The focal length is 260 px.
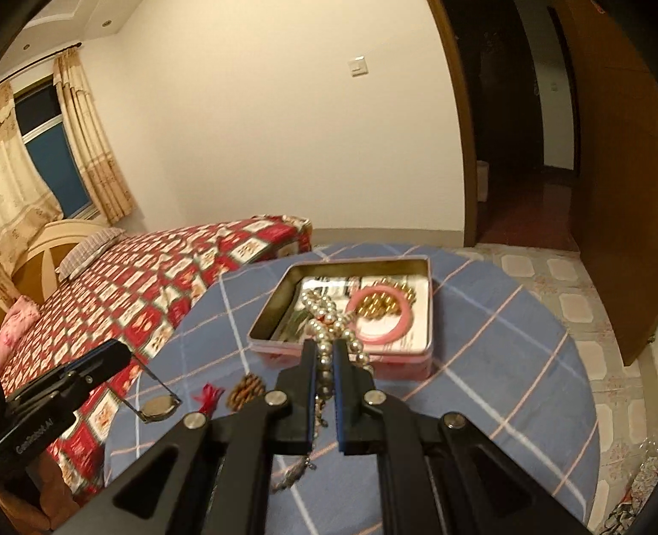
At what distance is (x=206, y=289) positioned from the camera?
0.48 meters

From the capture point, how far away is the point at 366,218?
1.54 m

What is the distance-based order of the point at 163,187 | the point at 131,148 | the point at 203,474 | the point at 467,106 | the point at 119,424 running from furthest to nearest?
1. the point at 163,187
2. the point at 131,148
3. the point at 467,106
4. the point at 119,424
5. the point at 203,474

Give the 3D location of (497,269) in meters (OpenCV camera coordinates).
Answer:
(0.235, 0.000, 0.309)

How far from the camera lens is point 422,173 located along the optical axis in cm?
124.3

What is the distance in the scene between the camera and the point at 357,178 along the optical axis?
55.52 inches

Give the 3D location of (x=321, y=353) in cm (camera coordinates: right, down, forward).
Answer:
(-0.3, 3.9, 11.4)

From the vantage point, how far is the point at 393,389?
230mm

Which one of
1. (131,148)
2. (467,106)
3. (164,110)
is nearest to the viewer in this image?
(467,106)

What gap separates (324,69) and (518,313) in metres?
1.38

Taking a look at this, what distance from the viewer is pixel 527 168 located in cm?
203.5

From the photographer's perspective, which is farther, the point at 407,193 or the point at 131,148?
the point at 131,148

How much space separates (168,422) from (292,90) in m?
1.52

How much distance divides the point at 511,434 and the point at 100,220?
245.4 cm

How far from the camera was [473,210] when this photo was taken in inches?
49.00

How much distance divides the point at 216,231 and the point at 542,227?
191.1 cm

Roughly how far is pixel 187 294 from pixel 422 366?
1.488 feet

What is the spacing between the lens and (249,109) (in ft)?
4.44

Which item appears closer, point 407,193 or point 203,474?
point 203,474

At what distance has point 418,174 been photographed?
1254mm

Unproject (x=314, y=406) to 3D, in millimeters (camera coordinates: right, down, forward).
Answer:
(-4, 44, 75)

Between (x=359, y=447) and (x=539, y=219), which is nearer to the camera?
(x=359, y=447)

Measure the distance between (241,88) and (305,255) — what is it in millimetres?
1433
